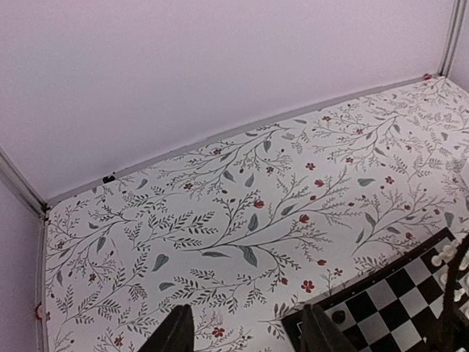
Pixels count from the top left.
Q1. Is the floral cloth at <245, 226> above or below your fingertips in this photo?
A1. The floral cloth at <245, 226> appears above the fingertips in the photo.

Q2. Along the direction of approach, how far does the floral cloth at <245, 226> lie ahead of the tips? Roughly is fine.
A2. It's 27 cm.

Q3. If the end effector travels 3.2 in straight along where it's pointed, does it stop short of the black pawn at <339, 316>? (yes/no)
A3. Yes.

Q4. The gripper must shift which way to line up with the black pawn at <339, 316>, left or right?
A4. The black pawn at <339, 316>? right.

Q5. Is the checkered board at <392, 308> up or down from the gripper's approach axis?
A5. Move the gripper down.

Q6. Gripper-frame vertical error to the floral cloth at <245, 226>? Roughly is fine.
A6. The gripper should go 15 cm down.

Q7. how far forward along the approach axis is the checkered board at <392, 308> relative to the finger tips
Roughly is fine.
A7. It's 12 cm.

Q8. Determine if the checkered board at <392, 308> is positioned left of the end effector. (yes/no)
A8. No.

